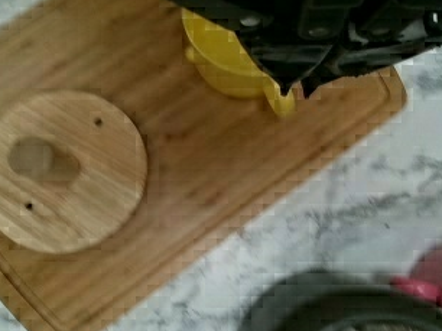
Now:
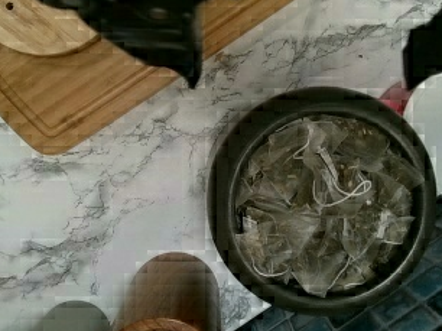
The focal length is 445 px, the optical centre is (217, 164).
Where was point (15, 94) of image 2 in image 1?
[28, 290]
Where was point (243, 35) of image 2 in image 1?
[263, 211]
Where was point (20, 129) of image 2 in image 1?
[32, 326]
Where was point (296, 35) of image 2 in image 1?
[319, 208]
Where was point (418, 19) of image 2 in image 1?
[441, 185]
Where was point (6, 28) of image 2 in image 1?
[20, 225]
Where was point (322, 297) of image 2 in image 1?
out of view
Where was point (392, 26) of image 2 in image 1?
[416, 195]
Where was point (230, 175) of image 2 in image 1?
out of view
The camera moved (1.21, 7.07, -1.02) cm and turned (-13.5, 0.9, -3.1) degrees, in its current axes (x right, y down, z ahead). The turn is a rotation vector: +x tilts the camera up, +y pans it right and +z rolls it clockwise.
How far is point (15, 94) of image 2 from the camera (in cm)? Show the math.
In image 1: (28, 290)
Lens distortion: small
Corrected for the turn = (28, 290) rotated by (13.5, -0.9, 3.1) degrees = (23, 172)
Disparity in y = 172 - 94 = 78 px
Pixels from centre = 172 - 164 = 8 px
Depth = (focal length × move down - pixels from centre × move ahead) / disparity = (445 × 7.07 - 8 × (-1.02)) / 78 = (3146.15 - (-8.16)) / 78 = 3154.31 / 78 = 40.4 cm
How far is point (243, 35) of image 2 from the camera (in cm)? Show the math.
In image 1: (263, 211)
Lens distortion: small
Corrected for the turn = (263, 211) rotated by (13.5, -0.9, 3.1) degrees = (256, 108)
Disparity in y = 108 - 35 = 73 px
Pixels from centre = 108 - 164 = -56 px
Depth = (focal length × move down - pixels from centre × move ahead) / disparity = (445 × 7.07 - (-56) × (-1.02)) / 73 = (3146.15 - 57.12) / 73 = 3089.03 / 73 = 42.3 cm
